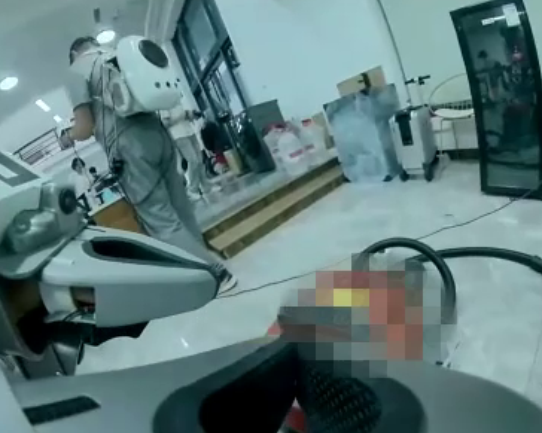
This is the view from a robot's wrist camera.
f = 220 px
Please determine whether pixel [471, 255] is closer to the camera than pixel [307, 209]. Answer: yep
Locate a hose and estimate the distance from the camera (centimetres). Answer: [487, 253], 67.1 cm
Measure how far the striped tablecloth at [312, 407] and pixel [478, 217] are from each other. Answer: striped tablecloth not visible
